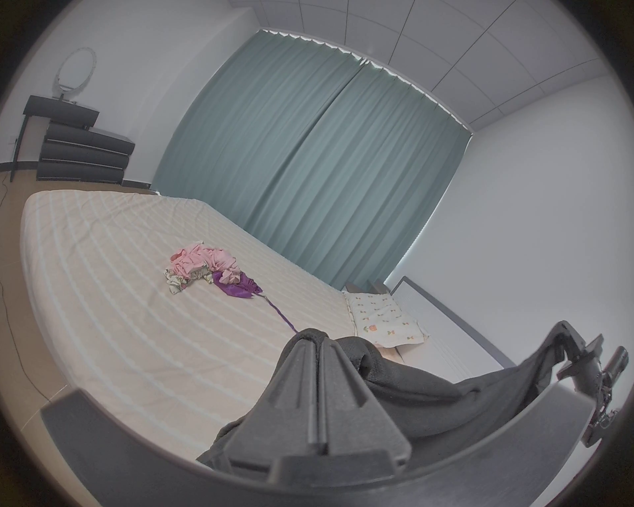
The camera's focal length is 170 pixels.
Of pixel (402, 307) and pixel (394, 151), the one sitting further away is pixel (394, 151).
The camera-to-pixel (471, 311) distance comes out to 69.7 centimetres.
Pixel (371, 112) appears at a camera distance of 149.7 centimetres.
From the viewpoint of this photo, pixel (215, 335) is 44.9 centimetres away.
